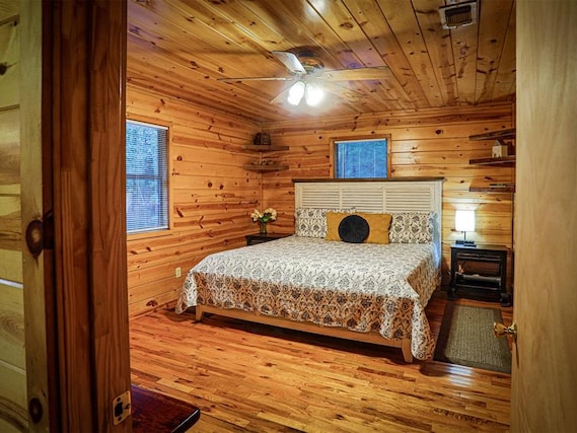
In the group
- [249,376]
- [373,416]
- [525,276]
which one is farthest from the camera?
[249,376]

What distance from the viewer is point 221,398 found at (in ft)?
7.80

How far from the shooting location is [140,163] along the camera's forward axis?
3.91 m

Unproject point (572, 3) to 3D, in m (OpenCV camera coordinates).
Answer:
(0.50, -0.37, 0.69)

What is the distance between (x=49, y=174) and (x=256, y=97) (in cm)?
394

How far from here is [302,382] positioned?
2.57 metres

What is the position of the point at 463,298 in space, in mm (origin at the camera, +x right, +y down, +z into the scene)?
(2086, 979, 4612)

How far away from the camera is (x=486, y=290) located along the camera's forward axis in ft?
14.8

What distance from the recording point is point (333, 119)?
540 cm

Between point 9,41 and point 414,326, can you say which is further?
point 414,326

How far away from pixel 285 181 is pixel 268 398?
12.4 feet

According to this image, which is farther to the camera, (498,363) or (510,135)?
(510,135)

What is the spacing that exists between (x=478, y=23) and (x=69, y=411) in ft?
9.12

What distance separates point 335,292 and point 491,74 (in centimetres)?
240

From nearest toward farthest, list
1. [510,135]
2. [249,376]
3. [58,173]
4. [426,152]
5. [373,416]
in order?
[58,173]
[373,416]
[249,376]
[510,135]
[426,152]

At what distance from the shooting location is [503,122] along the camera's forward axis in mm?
4581

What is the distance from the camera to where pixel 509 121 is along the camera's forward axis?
452 centimetres

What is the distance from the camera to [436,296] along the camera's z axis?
15.5ft

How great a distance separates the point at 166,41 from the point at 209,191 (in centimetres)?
238

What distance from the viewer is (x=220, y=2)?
2.09m

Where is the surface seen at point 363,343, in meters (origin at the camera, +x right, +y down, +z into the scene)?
(0.63, 1.07, 3.25)

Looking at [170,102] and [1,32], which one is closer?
[1,32]

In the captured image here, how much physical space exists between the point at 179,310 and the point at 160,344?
0.55 metres
